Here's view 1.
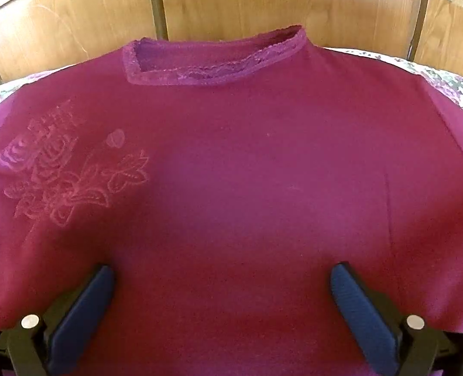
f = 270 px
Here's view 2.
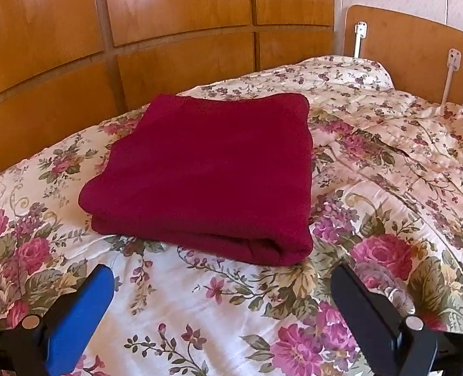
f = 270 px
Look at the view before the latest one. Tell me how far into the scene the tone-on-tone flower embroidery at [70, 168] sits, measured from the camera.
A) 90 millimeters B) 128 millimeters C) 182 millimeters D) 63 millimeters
B)
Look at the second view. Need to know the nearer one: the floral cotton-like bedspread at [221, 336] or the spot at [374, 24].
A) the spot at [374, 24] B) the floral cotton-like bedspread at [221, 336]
B)
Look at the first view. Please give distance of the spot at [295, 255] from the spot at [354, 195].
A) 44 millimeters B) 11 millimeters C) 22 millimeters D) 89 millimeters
A)
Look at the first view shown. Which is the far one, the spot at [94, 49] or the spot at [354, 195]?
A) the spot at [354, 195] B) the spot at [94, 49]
B)
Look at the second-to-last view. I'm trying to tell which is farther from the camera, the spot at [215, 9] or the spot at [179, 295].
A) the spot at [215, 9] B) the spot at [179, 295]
A)
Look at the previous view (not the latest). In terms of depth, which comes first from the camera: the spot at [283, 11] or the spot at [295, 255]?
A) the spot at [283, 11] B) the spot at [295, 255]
B)
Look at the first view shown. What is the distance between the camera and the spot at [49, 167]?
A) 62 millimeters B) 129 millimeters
B)
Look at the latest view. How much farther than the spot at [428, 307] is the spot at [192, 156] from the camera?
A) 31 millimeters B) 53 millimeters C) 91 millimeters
C)
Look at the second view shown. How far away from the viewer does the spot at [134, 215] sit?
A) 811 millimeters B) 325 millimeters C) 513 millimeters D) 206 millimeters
D)
